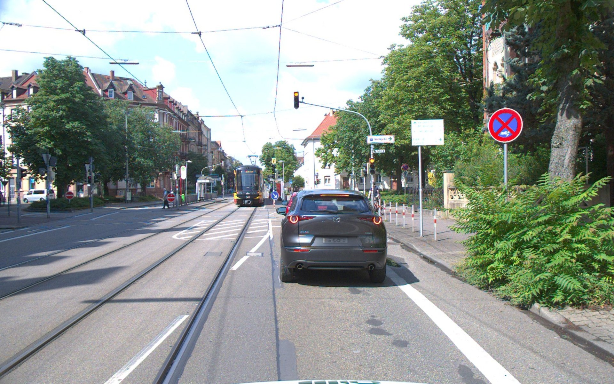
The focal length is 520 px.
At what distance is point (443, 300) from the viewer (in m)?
7.51

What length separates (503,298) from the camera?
7.69 metres

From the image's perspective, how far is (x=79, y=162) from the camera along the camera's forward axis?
47.3 metres

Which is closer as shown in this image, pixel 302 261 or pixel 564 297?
pixel 564 297

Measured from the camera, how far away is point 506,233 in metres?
8.37

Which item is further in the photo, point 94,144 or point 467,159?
point 94,144

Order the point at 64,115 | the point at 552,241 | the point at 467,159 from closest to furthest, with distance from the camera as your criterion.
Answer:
the point at 552,241 < the point at 467,159 < the point at 64,115

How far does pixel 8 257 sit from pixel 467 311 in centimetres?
1153

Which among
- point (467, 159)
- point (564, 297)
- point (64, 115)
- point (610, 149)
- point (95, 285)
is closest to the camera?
point (564, 297)

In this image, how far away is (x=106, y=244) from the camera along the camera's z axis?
1515cm

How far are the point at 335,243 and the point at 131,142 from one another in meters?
54.4

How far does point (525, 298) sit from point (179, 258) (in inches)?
298

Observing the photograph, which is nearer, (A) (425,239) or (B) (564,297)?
(B) (564,297)

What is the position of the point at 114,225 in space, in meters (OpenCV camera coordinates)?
(-9.66, 1.69, 25.21)

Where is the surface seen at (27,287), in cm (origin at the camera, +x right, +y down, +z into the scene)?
(-465, 153, 845)

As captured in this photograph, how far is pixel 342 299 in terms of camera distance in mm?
7716

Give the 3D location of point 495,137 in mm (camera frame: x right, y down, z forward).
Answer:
(3407, -907, 9587)

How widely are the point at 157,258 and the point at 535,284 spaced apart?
807cm

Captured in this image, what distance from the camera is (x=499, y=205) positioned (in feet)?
28.2

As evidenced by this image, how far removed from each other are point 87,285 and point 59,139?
141 feet

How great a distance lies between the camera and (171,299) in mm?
7137

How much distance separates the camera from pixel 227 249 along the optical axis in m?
13.2

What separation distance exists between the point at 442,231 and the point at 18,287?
41.5 ft
